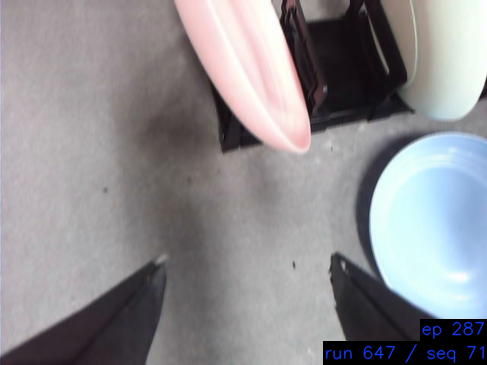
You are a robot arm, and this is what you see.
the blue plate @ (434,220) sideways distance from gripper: right: 7.2 inches
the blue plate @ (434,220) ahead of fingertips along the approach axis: 8.1 inches
